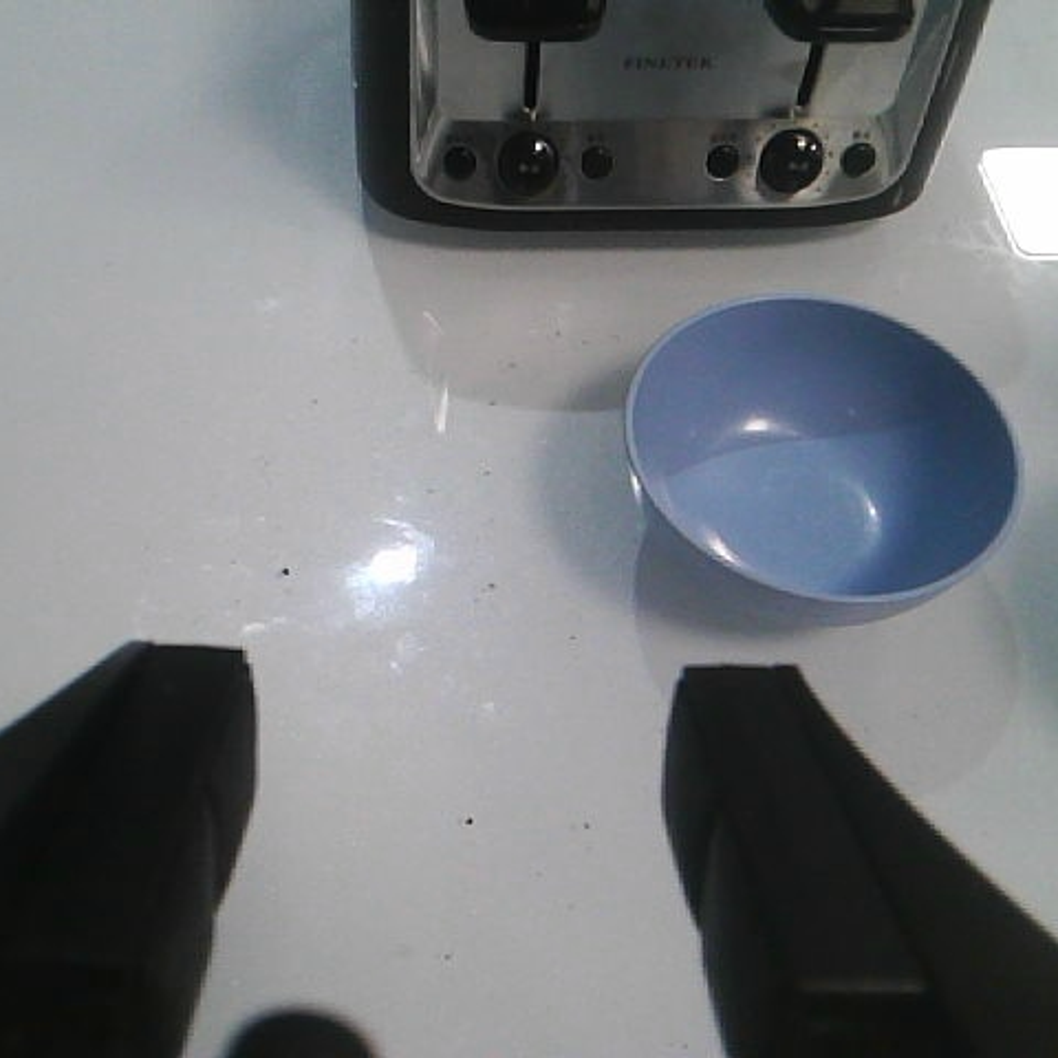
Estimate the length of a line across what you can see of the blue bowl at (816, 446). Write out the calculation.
True size ≈ 13.3 cm
Opposite edges: (680, 326), (963, 576)
Apparent size = √((963 − 680)² + (576 − 326)²) = 378 px
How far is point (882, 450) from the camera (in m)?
0.424
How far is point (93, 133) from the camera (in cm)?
56.3
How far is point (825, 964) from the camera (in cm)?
7.3
